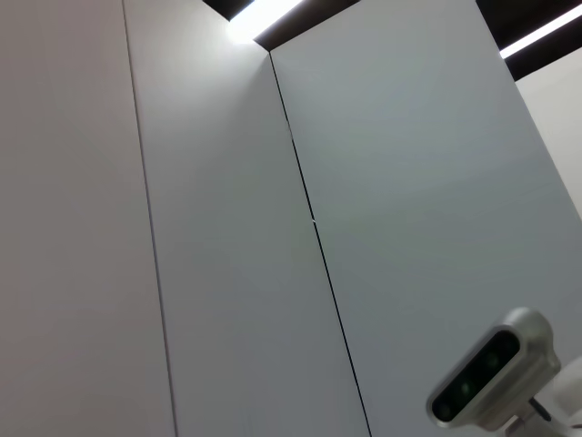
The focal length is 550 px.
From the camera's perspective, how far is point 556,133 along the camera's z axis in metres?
2.076

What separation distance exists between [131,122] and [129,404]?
0.351 m

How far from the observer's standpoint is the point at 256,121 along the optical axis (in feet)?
3.442

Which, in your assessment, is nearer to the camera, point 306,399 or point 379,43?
point 306,399

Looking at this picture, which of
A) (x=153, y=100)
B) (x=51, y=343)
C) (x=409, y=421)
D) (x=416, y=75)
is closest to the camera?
(x=51, y=343)

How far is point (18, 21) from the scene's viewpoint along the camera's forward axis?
0.603 metres

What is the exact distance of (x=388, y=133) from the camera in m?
1.043

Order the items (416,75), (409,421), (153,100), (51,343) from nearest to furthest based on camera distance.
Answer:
(51,343), (153,100), (409,421), (416,75)

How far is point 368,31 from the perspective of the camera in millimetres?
1130

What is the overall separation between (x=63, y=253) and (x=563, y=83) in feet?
6.938

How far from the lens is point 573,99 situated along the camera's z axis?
6.823 feet

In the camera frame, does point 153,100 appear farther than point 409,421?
No

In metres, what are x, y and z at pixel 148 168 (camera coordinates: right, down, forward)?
(-0.170, -0.065, 0.692)

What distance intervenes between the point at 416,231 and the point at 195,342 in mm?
480

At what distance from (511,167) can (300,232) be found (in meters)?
0.369

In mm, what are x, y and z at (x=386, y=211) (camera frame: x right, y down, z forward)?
(183, -17, 1003)

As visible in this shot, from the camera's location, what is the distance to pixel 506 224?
2.897ft

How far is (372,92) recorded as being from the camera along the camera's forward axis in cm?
108.6

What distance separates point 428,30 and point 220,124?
0.449 meters

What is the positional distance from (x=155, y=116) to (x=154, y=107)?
1.5 centimetres

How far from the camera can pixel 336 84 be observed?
114.0 centimetres

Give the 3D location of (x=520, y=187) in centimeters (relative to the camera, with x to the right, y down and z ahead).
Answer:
(37.5, -5.4, 88.9)

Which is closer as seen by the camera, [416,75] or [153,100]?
[153,100]
